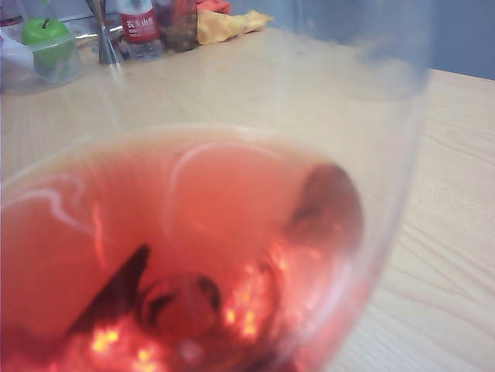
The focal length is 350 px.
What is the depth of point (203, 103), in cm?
50.5
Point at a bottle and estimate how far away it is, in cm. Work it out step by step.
Position in the image: (138, 17)
Opposite edges: (124, 32), (157, 24)
Apparent size = √((157 − 124)² + (32 − 24)²) = 34 px
Real size ≈ 6.5 cm
Depth = focal length × real size ÷ apparent size = 350 × 6.5 ÷ 34 = 66.9 cm
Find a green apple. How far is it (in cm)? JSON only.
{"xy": [40, 30], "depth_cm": 61.0}
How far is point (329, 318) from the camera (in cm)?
19.3
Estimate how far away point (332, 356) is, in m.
0.176
